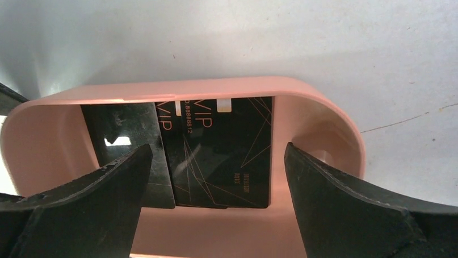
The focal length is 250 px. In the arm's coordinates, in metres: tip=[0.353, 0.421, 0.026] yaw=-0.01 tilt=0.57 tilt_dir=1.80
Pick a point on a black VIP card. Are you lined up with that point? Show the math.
Black VIP card: pixel (216, 140)
Spot straight below the gripper: (218, 144)
Error right in the picture ≈ -0.002 m
Error up in the picture ≈ 0.003 m
Picture right, in the arm's axes = (cos(yaw), sin(yaw)) = (cos(-0.01), sin(-0.01)) = (1.000, -0.010)
Picture up, in the arm's axes = (-sin(yaw), cos(yaw)) = (0.010, 1.000)
Move = error right × picture right + error up × picture up = -0.002 × (1.000, -0.010) + 0.003 × (0.010, 1.000) = (-0.002, 0.003) m
New position = tip + move = (0.353, 0.421) + (-0.002, 0.003) = (0.351, 0.424) m
Distance to move = √((-0.002)² + 0.003²) = 0.004 m
Lined up (within 0.02 m)? 0.004 < 0.02, so yes
